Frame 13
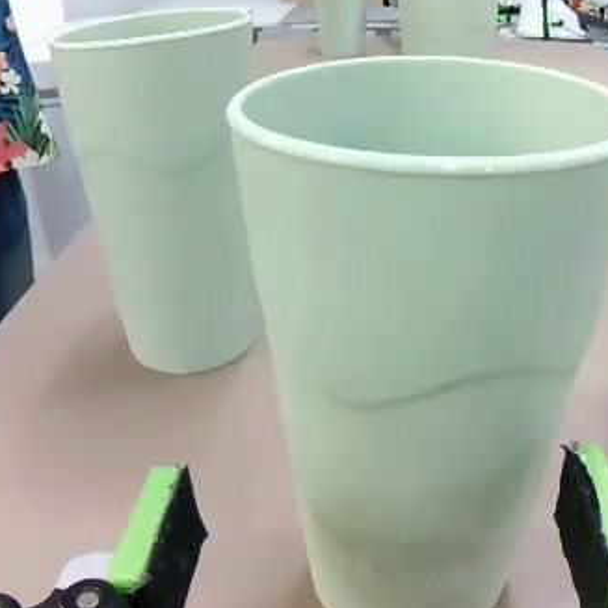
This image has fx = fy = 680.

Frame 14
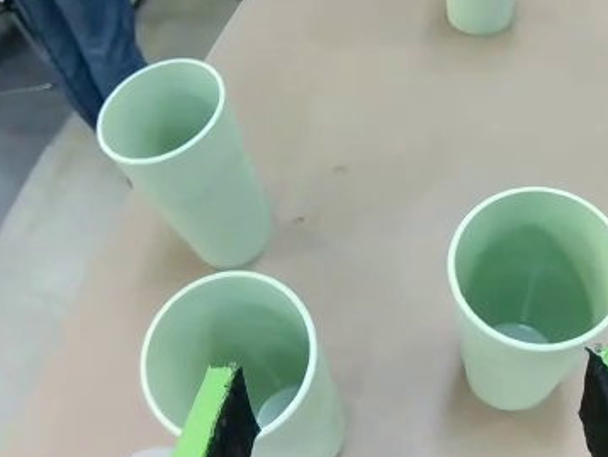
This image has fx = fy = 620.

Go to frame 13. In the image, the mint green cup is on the right.
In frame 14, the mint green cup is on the left.
